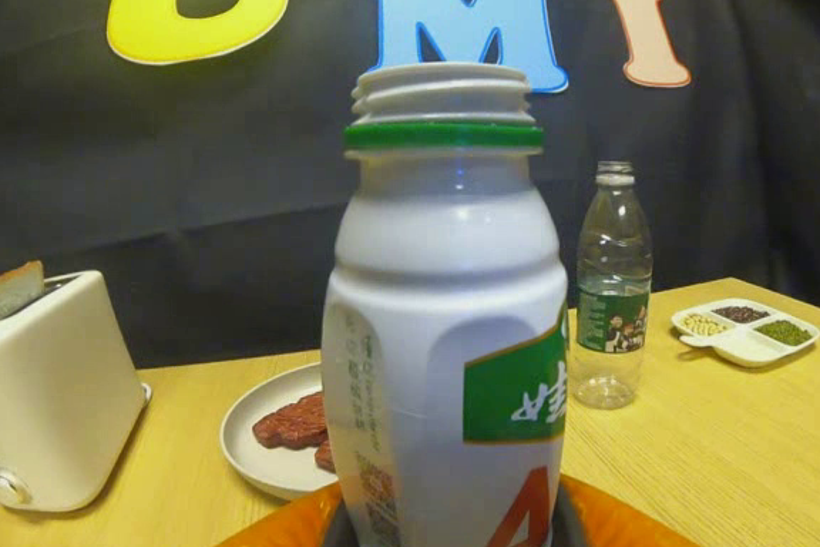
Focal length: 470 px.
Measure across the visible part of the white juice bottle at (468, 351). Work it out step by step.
Physical size ≈ 5.1 cm
Opposite edges: (322, 351), (567, 351)
Size in the image = 567 - 322 = 245 px
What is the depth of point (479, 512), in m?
0.096
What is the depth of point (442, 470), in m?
0.090
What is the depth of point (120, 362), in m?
0.349
